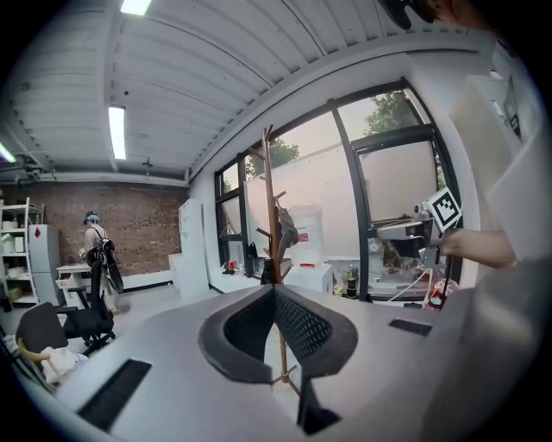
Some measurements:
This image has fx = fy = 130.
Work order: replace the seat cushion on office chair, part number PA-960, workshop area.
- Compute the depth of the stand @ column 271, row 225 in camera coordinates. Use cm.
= 59.6
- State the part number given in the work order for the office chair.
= PA-960
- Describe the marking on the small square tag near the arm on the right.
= It has a black-and-white blocky pattern like a fiducial marker.
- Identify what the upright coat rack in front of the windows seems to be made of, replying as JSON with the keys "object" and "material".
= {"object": "coat rack", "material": "wood"}
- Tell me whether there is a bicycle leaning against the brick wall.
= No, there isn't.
